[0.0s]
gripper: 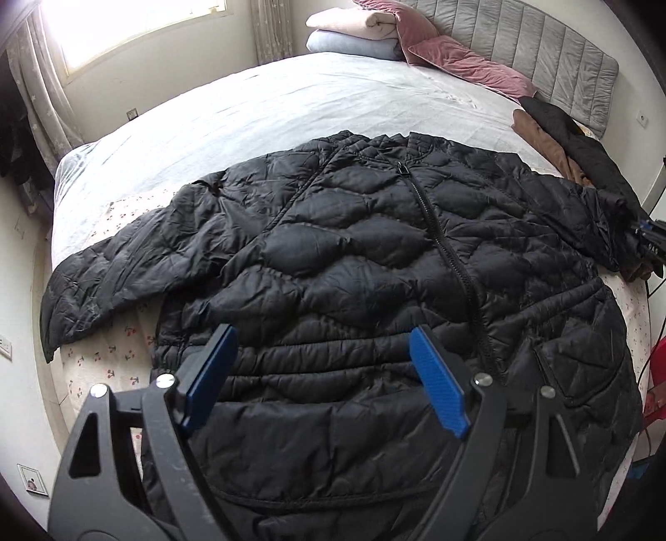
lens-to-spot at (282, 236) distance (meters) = 0.24
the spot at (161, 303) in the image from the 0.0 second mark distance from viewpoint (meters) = 0.23
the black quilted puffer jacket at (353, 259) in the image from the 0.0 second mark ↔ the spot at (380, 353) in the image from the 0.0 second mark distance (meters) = 0.09
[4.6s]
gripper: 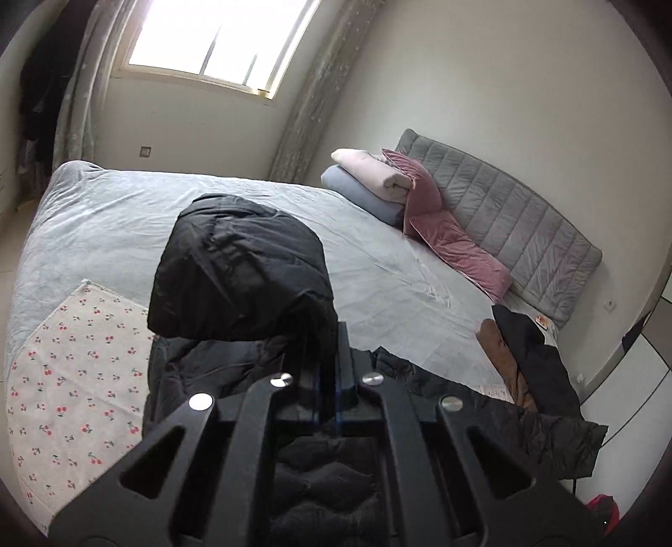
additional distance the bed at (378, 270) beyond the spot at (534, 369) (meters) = 0.34
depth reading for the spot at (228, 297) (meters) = 0.09
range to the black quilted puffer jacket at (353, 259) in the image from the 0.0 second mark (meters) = 0.23
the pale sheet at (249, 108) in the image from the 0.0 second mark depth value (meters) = 0.54
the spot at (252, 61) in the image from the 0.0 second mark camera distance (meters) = 1.54
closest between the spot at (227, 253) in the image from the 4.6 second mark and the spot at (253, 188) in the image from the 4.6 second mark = spot at (227, 253) in the image from the 4.6 second mark
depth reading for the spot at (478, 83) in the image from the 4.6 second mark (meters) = 1.23
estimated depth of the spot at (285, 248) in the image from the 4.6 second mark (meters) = 0.11
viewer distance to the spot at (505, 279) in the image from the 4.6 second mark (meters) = 1.13
